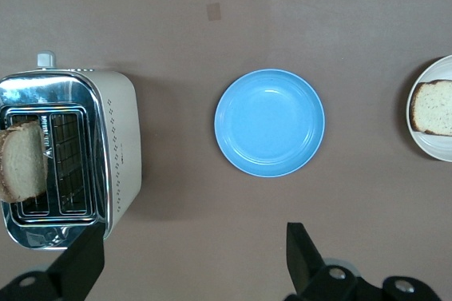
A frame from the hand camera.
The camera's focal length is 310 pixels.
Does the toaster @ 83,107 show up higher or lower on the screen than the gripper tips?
higher

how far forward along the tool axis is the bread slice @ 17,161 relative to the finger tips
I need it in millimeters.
222 mm

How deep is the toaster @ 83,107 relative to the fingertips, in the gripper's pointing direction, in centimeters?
23.9 cm

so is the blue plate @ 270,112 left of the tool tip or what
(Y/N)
N

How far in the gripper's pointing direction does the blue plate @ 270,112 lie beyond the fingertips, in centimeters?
41.2 cm

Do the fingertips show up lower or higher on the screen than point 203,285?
higher

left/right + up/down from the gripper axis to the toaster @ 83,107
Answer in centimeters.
16.2 cm to the left, then 4.8 cm up

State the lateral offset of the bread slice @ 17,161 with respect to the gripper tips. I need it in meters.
0.241 m to the left

